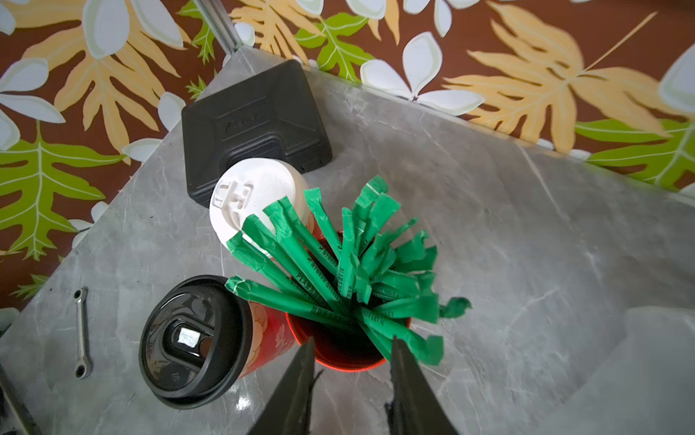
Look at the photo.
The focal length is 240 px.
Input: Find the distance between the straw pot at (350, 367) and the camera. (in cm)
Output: about 18.7cm
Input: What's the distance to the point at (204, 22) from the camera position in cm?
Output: about 54.3cm
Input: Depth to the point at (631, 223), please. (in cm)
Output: about 32.0cm
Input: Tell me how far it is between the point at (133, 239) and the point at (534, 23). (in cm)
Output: about 66.7cm
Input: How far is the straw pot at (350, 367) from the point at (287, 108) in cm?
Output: about 35.2cm
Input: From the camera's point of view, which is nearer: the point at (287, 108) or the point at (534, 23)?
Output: the point at (534, 23)
